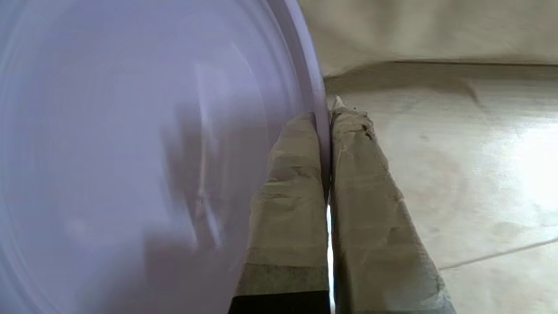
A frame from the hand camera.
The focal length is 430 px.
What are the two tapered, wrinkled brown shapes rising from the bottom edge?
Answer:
They are the gripper's fingers, covered in a brown tape-like material.
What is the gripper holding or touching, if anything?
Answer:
The rim of a pale purple plate-like object
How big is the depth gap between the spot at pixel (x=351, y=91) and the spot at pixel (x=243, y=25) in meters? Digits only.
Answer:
0.507
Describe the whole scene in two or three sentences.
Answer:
A large, round, pale purple plate-like object fills the left side of the view, with its rim between two gripper fingers covered in wrinkled brown tape-like material. Behind it is a beige, tile-like surface with a bright glare at the right. A plain tan area runs along the top right.
